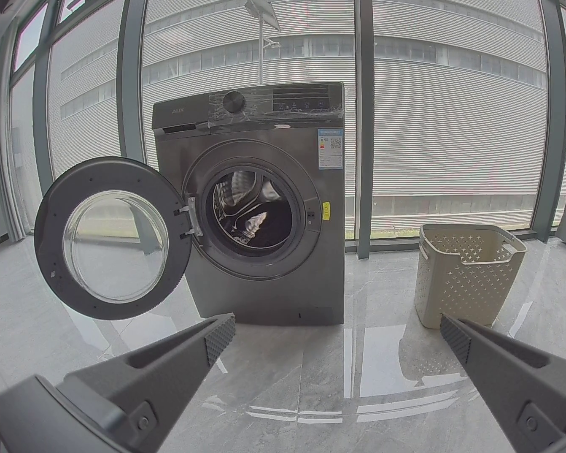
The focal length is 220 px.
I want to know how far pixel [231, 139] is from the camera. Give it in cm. 58.7 cm
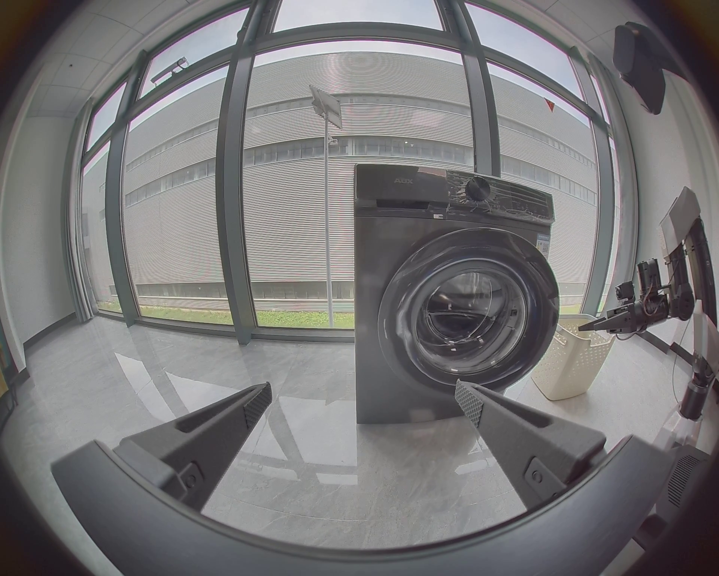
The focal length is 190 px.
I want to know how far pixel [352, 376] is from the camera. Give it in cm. 90.5 cm
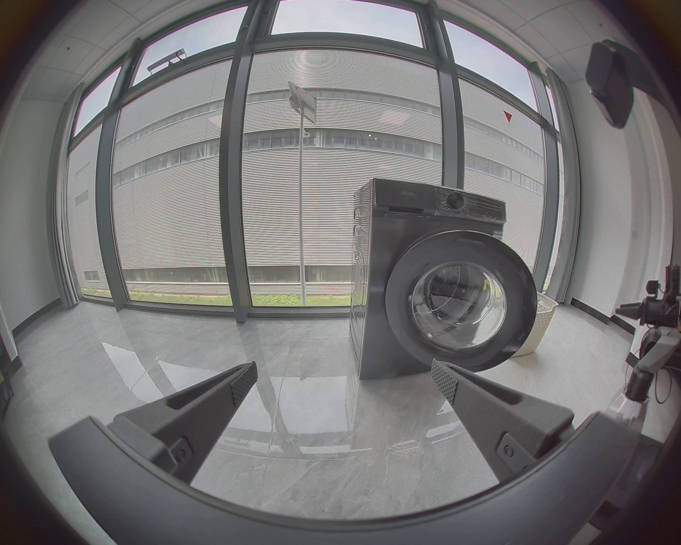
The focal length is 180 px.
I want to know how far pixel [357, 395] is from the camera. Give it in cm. 69.7 cm
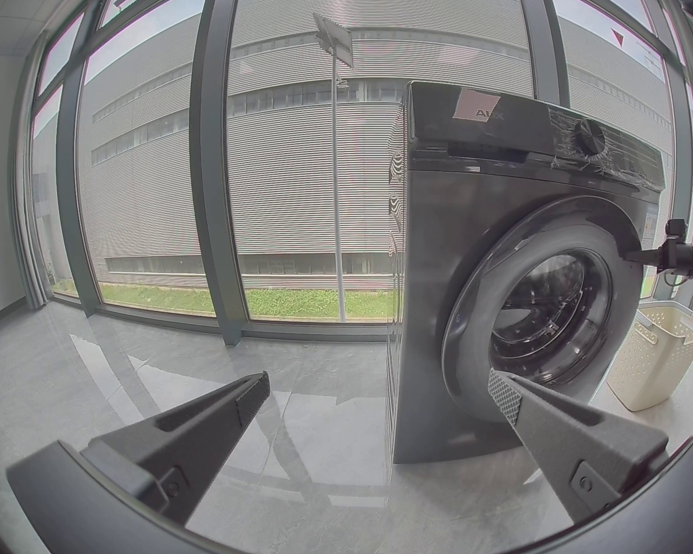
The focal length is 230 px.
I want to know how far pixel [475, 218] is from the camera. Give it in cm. 28.0 cm
